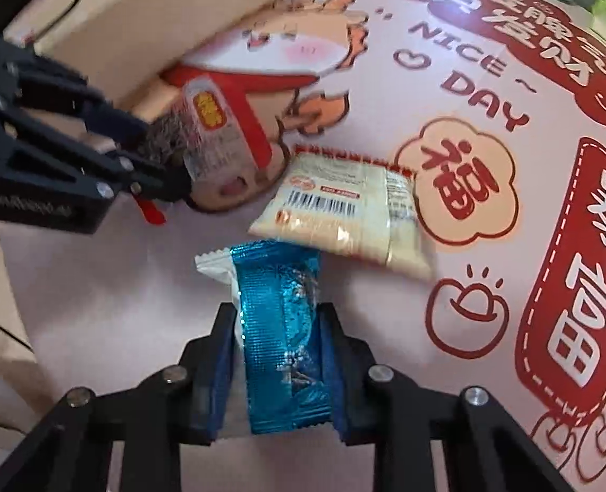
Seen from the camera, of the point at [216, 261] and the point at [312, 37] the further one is the point at [312, 37].
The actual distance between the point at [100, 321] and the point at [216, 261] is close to 9 cm.
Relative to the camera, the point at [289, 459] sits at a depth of 12 cm.
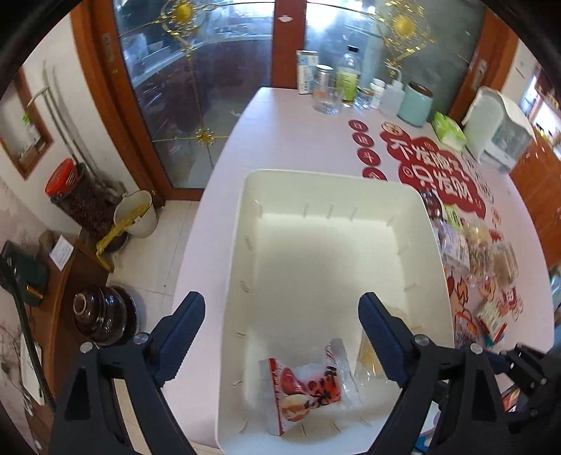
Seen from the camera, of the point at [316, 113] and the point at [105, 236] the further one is the point at [105, 236].
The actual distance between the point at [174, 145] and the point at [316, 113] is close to 72 cm.
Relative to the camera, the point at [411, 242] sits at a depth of 27 cm.
